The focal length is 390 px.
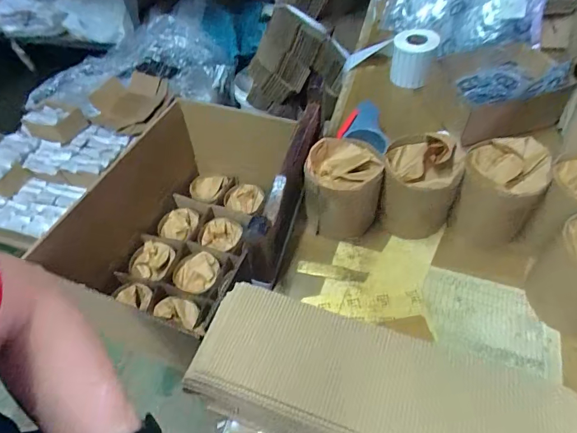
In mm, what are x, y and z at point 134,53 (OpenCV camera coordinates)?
(-724, -769, 1837)

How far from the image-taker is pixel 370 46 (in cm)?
89.3

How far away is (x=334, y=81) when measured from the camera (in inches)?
49.84

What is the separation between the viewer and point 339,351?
0.430 metres

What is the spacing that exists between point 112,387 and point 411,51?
2.490 feet

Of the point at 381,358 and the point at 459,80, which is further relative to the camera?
the point at 459,80

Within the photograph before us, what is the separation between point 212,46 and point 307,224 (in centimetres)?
148.1

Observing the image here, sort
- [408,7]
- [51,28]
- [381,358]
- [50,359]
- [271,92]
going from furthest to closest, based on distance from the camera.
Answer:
[51,28], [271,92], [408,7], [381,358], [50,359]

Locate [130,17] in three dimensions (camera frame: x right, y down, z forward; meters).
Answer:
(-0.809, -1.019, 1.995)

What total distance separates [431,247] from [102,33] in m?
2.215

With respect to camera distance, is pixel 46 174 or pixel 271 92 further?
pixel 46 174

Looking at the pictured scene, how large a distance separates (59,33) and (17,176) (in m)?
1.062

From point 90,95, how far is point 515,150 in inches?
76.23

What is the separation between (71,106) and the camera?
5.721ft

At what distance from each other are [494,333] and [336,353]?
0.212 m

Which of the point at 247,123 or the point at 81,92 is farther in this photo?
the point at 81,92

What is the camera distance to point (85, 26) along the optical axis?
6.962ft

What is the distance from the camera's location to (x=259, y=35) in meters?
1.643

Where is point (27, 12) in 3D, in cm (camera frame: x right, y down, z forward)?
(-149.4, -116.7, 222.9)

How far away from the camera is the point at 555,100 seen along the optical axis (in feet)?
2.174

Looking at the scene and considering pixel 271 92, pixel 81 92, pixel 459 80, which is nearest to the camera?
pixel 459 80

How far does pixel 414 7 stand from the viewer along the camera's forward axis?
956mm

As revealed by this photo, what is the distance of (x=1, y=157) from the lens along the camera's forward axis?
5.421 feet
